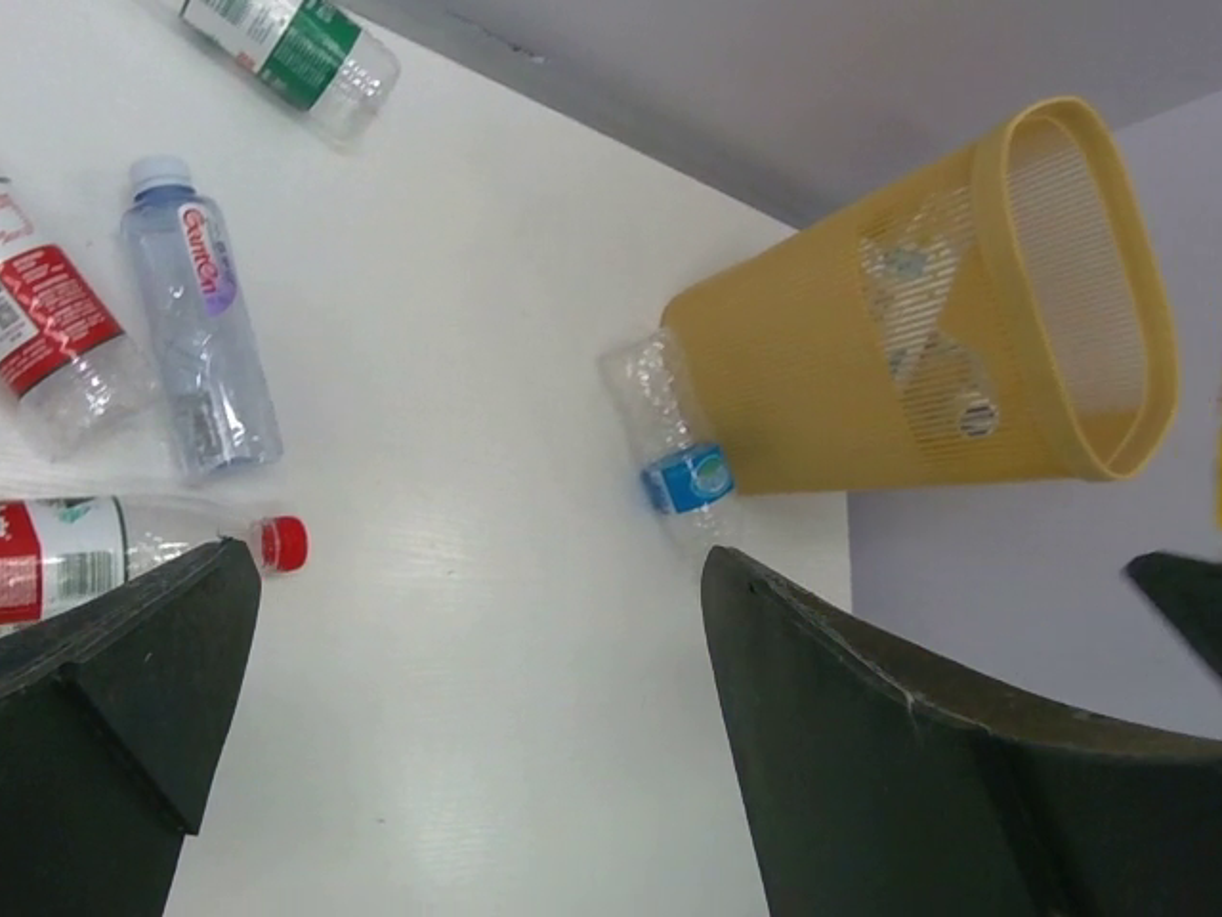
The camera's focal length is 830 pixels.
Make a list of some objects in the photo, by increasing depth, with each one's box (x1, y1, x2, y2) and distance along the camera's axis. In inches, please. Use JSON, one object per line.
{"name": "clear plastic bottle", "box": [122, 157, 283, 481], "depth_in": 17.8}
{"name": "yellow mesh trash bin", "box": [663, 97, 1178, 493], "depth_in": 19.6}
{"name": "clear plastic bottle", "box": [176, 0, 401, 145], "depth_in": 20.1}
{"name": "clear plastic bottle", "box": [600, 329, 735, 564], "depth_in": 25.8}

